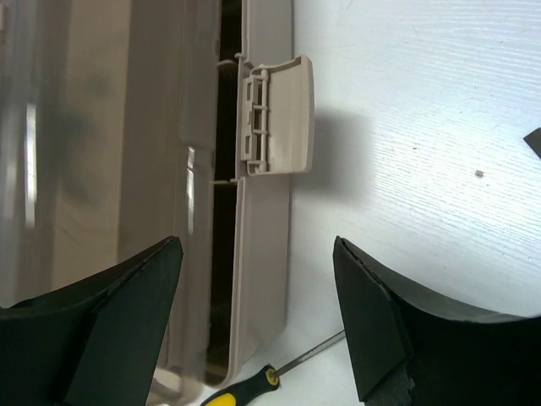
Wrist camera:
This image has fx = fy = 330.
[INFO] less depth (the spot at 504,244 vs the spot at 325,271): spot at 504,244
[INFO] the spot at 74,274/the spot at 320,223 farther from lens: spot at 320,223
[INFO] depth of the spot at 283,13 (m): 0.336
